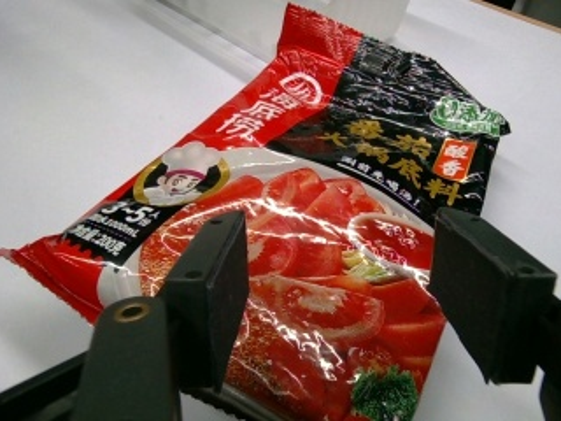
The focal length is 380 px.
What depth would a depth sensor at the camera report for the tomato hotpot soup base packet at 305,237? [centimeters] approx. 14.0 cm
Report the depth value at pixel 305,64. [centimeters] approx. 23.3 cm
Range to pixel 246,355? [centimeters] approx. 11.2 cm
